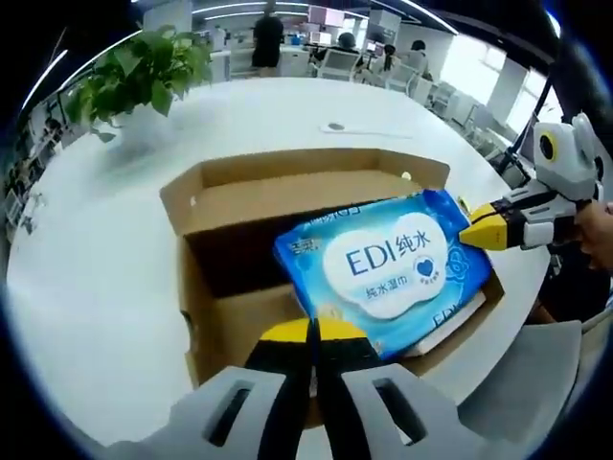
How far off is point (303, 84) from the open brown cardboard shoe box at (287, 206) (m)? Use a full sentence. From the open brown cardboard shoe box at (287, 206) to point (303, 84) it is 0.778 meters.
The open brown cardboard shoe box at (287, 206) and point (372, 240): which one is nearer to the camera? Use a full sentence. Comparing the open brown cardboard shoe box at (287, 206) with point (372, 240), the nearer to the camera is point (372, 240).
Need depth of point (354, 310) from the camera. (Unit: m) Use a full sentence. The range from the camera to point (354, 310) is 0.128 meters.
which one is more distant point (195, 128) or point (447, 245)
Use a full sentence. Comparing point (447, 245) and point (195, 128), the more distant object is point (195, 128).
